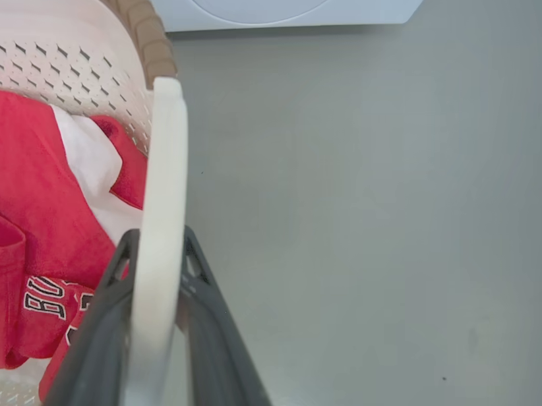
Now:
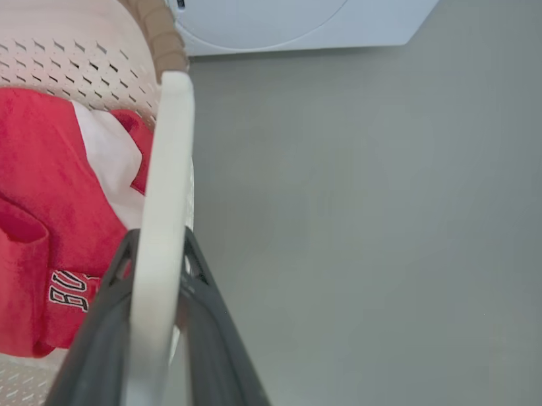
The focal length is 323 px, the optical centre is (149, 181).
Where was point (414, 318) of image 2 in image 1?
[420, 306]
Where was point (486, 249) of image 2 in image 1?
[501, 230]
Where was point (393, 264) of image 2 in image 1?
[399, 247]
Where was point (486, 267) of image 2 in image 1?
[500, 250]
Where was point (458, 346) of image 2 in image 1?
[466, 336]
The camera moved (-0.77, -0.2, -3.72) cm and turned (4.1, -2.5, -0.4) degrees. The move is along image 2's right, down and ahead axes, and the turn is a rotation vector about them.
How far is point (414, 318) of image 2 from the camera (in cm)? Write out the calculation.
Same point in image 1: (420, 306)
Lens distortion: too large to triangulate
Estimated depth ~ 22.9 cm
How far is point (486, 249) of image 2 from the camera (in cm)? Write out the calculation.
Same point in image 1: (501, 230)
Lens distortion: too large to triangulate
Estimated depth ~ 22.4 cm
